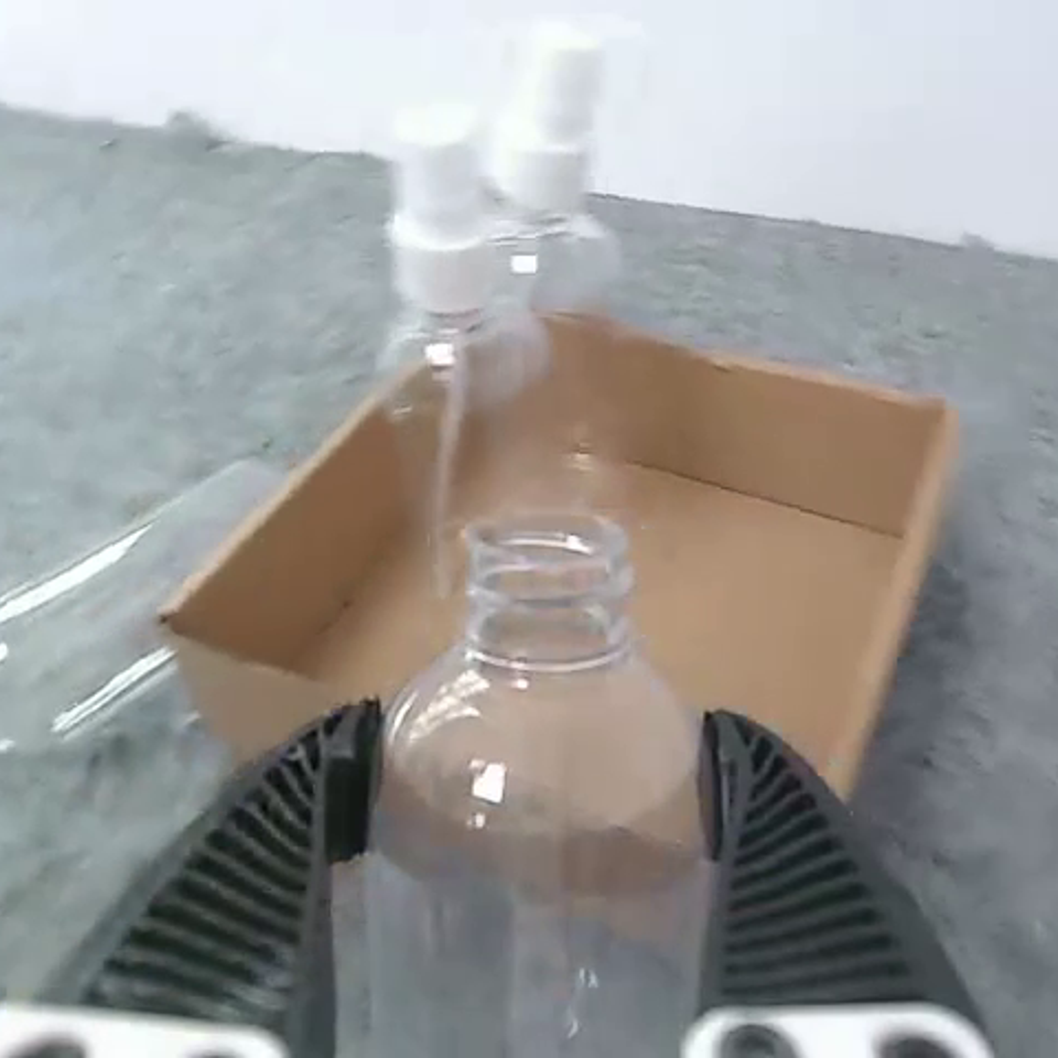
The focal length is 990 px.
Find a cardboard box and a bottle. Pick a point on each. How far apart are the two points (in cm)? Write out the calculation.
Cardboard box: pixel (779, 490), depth ≈ 31.7 cm
Bottle: pixel (538, 860), depth ≈ 10.9 cm
Difference in the image plane ≈ 8.8 cm
Depth difference = 31.7 - 10.9 = 20.8 cm
Distance = √(difference in the image plane² + depth difference²) = √(8.8² + 20.8²) = 22.6 cm
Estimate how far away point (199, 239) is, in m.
0.47
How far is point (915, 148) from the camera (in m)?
0.42
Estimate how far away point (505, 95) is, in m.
0.47
